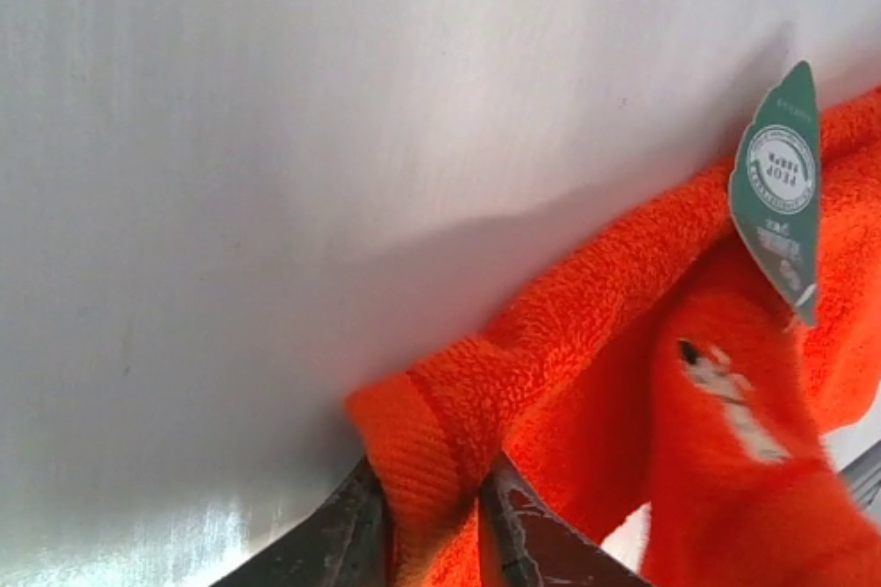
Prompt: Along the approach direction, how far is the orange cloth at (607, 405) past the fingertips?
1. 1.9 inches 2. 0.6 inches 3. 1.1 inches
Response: 3

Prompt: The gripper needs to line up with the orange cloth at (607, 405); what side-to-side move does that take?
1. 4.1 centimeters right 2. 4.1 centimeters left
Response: 1

